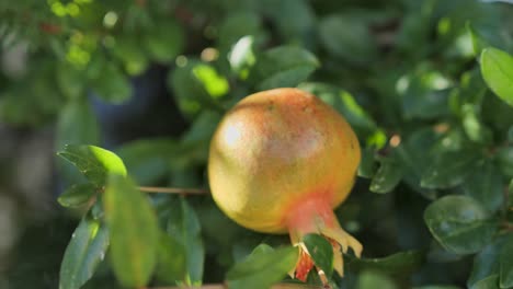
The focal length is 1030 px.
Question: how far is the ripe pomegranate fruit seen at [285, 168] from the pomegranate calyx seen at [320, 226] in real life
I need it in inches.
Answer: about 1.5 in

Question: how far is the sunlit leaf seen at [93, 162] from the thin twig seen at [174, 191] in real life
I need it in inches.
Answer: about 2.9 in

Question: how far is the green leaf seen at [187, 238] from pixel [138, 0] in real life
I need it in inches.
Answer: about 7.9 in

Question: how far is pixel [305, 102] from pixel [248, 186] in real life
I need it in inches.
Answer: about 2.2 in

